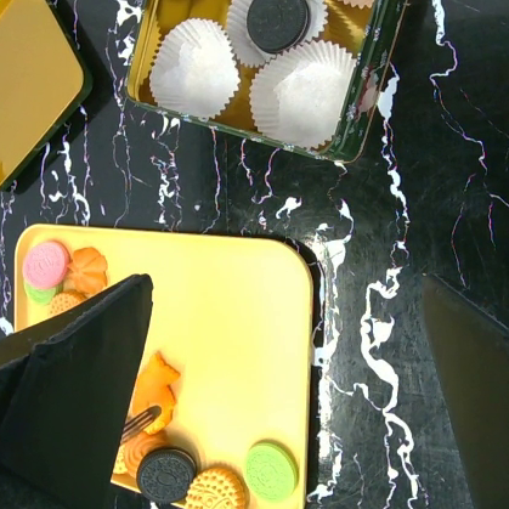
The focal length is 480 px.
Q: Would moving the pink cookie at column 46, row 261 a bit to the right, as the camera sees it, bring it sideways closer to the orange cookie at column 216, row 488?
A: yes
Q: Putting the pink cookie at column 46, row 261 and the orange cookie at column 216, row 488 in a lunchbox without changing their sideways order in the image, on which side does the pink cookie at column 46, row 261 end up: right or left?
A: left
